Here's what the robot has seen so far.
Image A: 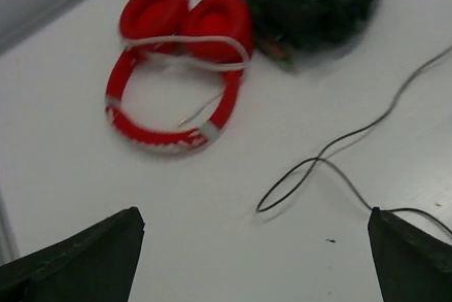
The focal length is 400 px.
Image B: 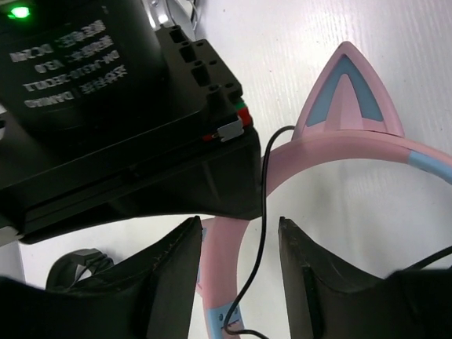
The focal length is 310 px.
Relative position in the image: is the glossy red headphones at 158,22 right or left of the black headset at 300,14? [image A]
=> left
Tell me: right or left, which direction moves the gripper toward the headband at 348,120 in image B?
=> right
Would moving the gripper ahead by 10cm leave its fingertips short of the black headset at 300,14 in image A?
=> yes
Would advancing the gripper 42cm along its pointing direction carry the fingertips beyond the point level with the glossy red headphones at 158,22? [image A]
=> yes
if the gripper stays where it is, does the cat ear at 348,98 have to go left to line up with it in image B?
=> yes
